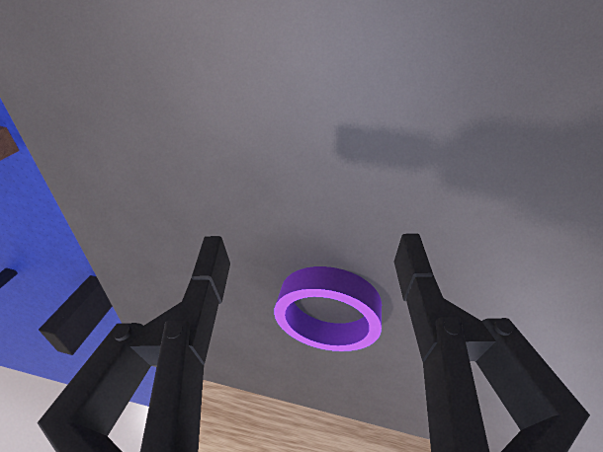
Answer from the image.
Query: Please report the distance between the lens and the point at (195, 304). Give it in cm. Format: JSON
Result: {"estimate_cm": 9.9}
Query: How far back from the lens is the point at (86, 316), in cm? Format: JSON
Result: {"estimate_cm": 211.0}
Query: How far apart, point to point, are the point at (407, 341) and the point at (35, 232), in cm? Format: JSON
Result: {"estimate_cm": 244.8}
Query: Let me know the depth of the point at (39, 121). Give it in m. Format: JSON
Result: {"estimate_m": 0.226}
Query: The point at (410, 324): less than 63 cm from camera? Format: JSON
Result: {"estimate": true}
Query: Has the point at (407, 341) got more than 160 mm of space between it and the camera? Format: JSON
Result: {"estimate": true}
